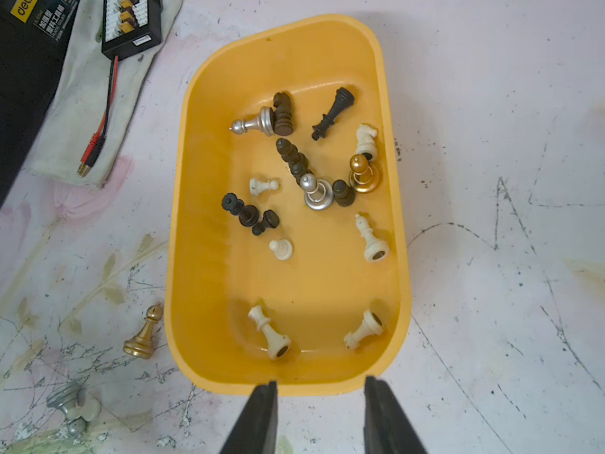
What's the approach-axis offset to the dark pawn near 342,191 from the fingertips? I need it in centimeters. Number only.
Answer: 18.3
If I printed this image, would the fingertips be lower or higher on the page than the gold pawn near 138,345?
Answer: lower
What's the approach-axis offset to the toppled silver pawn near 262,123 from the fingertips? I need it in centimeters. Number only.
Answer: 24.4
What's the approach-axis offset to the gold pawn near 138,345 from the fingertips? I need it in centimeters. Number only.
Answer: 14.8
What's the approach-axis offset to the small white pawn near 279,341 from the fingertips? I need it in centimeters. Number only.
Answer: 12.7
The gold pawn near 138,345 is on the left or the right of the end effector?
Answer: left
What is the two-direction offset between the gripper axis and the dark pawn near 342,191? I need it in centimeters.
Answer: 2.0 right, then 2.9 down
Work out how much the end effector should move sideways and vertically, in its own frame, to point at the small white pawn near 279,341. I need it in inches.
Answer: 1.1 left, then 4.6 down
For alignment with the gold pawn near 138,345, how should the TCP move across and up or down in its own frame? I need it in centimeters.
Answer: 14.7 left, then 14.4 down
